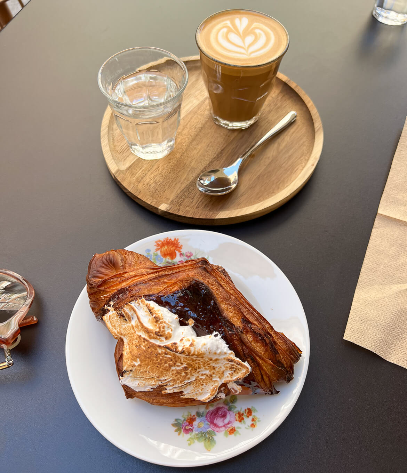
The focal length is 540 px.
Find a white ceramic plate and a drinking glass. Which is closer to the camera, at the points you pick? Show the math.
White ceramic plate: at (189, 423), depth ≈ 37.8 cm
Drinking glass: at (144, 98), depth ≈ 50.6 cm
Compare the depths: 37.8 < 50.6
Closer: white ceramic plate
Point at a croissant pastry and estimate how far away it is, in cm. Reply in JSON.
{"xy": [184, 331], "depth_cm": 36.6}
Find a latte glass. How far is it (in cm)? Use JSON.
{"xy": [241, 69], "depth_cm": 45.2}
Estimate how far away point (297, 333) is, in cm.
39.4
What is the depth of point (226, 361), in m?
0.36
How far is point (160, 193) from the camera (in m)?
0.47
